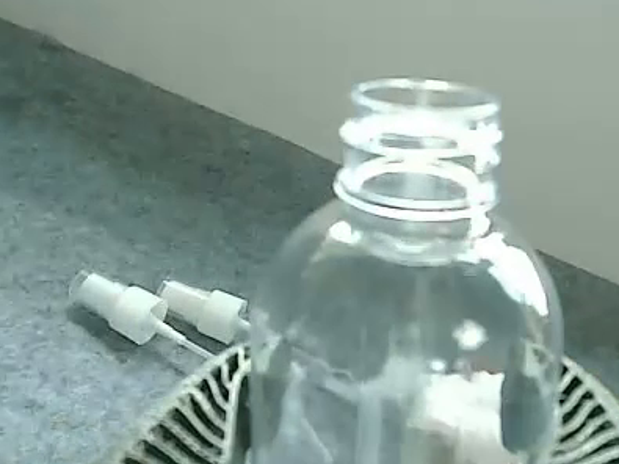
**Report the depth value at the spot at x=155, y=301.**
34.1 centimetres

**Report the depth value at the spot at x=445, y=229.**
10.0 centimetres

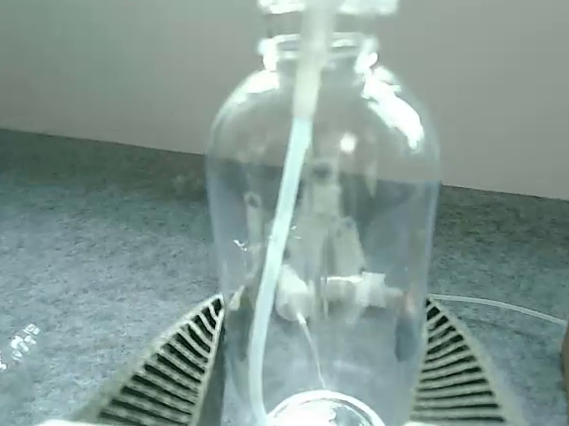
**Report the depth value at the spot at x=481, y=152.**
43.6 centimetres

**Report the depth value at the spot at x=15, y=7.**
52.6 centimetres

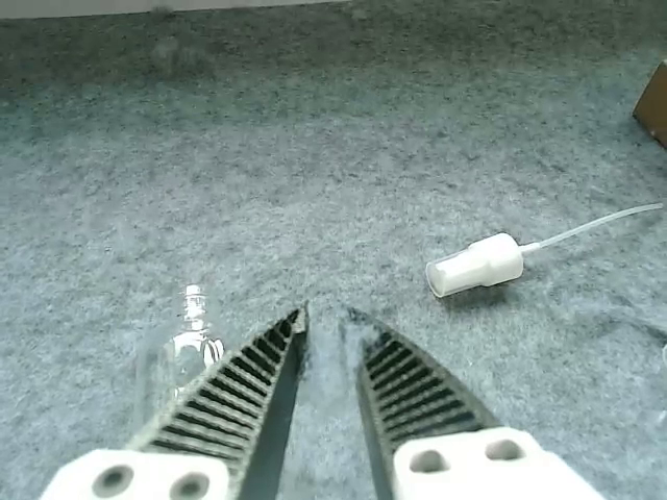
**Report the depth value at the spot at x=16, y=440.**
18.0 centimetres

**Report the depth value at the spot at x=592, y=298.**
23.1 centimetres

